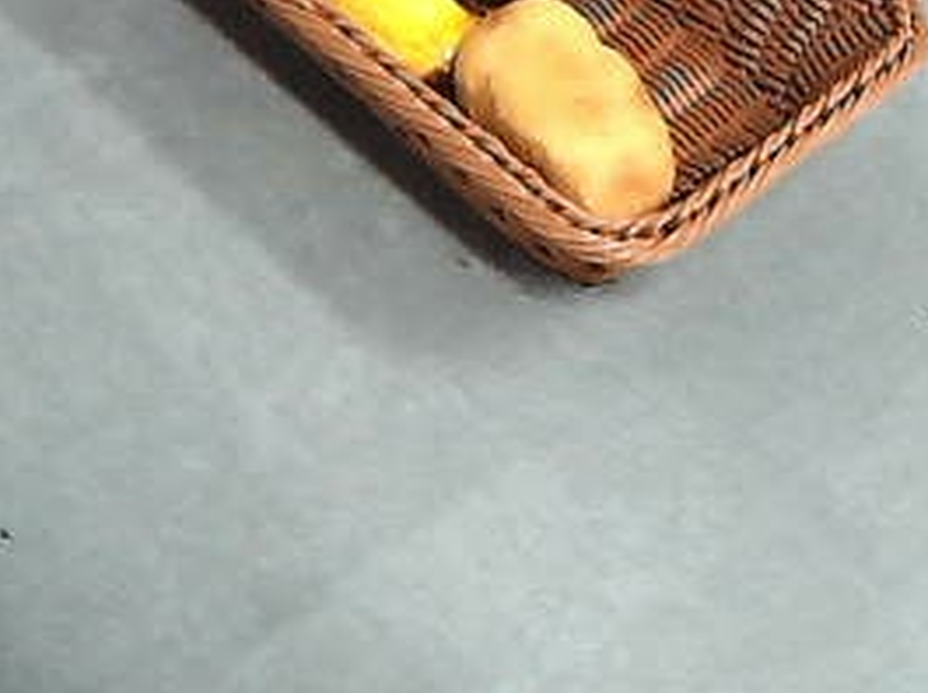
Query: From the image, estimate how long the potato near [541, 82] really is.
Result: 0.090 meters
Query: is the potato near [541, 82] thinner than 0.03 meters across
(Y/N)
Result: N
Query: Any idea how far the basket near [758, 26] is from the potato near [541, 82]?
Result: 0.134 meters
Query: What is the depth value of the basket near [758, 26]?
Result: 0.631 meters
